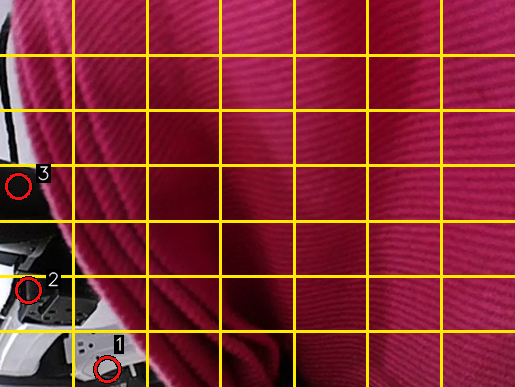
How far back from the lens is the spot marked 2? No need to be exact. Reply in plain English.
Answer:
The spot marked 2 sits about 26 cm away.
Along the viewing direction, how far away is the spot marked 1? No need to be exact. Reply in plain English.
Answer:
Somewhere near 46 cm.
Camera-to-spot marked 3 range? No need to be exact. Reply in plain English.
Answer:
It's roughly 20 cm from the lens.
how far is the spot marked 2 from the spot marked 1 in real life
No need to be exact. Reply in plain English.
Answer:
Straight line: 25 cm.
